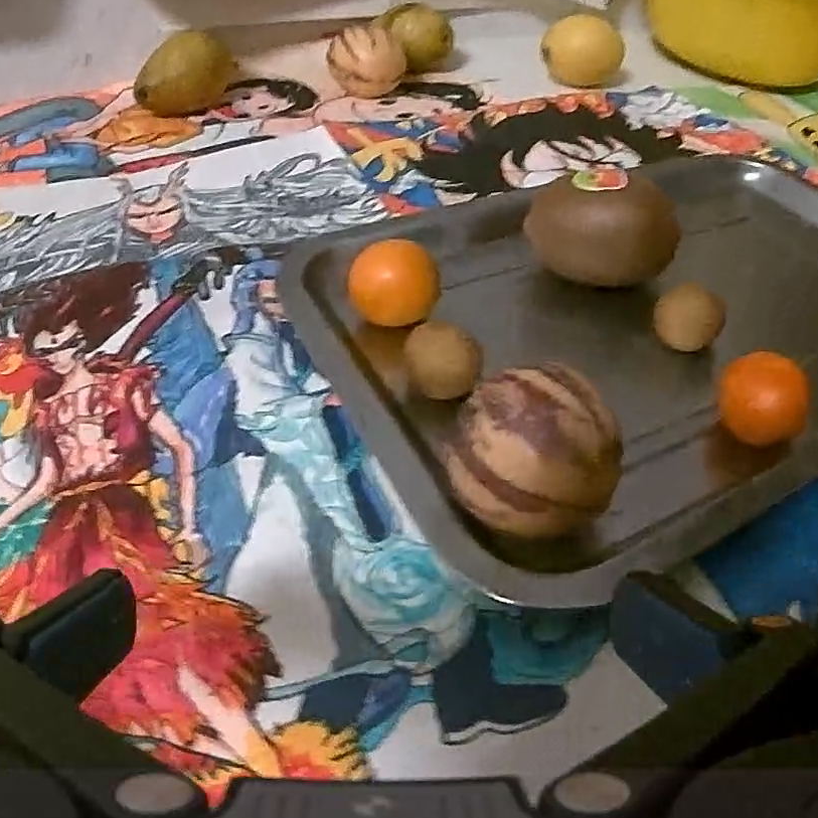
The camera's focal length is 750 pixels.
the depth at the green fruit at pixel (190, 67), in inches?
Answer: About 17 inches from the camera.
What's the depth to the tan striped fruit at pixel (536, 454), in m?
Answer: Approximately 0.19 metres.
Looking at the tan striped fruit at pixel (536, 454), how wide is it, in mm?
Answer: Best guess: 47 millimetres.
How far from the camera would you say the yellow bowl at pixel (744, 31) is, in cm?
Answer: The yellow bowl at pixel (744, 31) sits about 47 centimetres away.
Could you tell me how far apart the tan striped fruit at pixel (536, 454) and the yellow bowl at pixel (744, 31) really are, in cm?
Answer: Approximately 48 centimetres.
